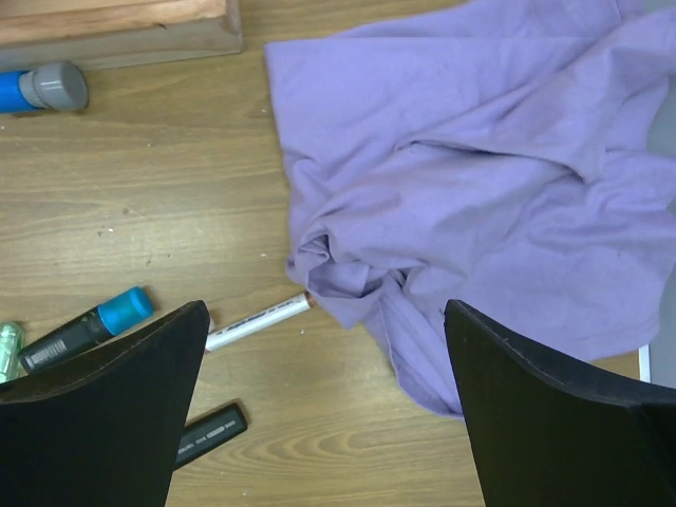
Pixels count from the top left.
The point at 112,217 has a depth from the camera of 13 inches.
distance from the point at 625,86 to the point at 141,286 is roughly 16 inches
From where the picture was taken, the point at 625,86 is about 12 inches away.
The z-distance from the camera to the point at 141,286 is 13 inches.
The camera sees the point at 245,49 at a depth of 13 inches.
A string stretched from the point at 555,235 to the point at 245,49 would measure 11 inches.
